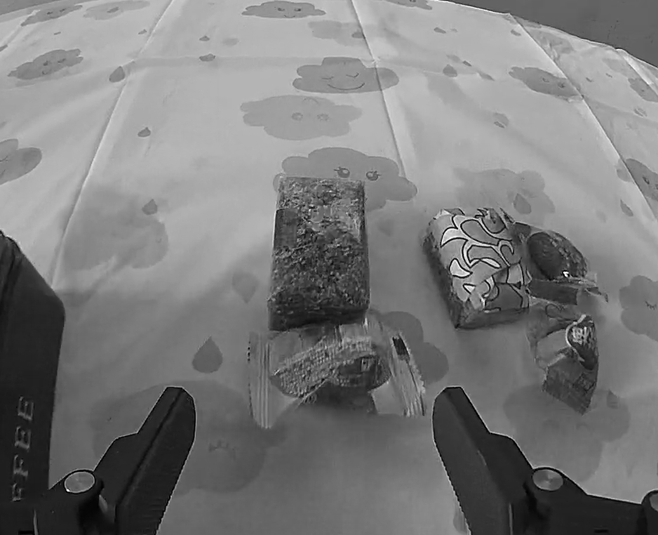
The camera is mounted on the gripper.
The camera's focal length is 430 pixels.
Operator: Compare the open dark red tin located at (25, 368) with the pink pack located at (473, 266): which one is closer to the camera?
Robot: Between the open dark red tin located at (25, 368) and the pink pack located at (473, 266), the one that comes first in depth is the open dark red tin.
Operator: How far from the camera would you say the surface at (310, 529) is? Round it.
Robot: The surface at (310, 529) is at a depth of 5 inches.
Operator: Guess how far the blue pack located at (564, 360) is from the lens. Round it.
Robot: The range from the camera to the blue pack located at (564, 360) is 6 inches.
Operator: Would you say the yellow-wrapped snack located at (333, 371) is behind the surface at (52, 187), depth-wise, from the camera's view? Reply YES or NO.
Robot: NO
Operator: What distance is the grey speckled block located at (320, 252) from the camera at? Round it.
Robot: The grey speckled block located at (320, 252) has a depth from the camera of 6 inches.
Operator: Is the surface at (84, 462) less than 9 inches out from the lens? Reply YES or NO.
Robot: YES
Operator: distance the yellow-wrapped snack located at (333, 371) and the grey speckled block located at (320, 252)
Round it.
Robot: Going straight from the yellow-wrapped snack located at (333, 371) to the grey speckled block located at (320, 252) covers 2 inches.
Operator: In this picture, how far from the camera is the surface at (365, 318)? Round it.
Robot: Relative to the camera, the surface at (365, 318) sits at a depth of 6 inches.
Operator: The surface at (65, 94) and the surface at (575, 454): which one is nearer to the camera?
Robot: Between the surface at (65, 94) and the surface at (575, 454), the one more in the foreground is the surface at (575, 454).
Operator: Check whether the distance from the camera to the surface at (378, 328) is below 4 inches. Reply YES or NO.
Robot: NO
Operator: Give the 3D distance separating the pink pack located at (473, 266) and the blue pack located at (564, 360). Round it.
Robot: The Euclidean distance from the pink pack located at (473, 266) to the blue pack located at (564, 360) measures 2 inches.
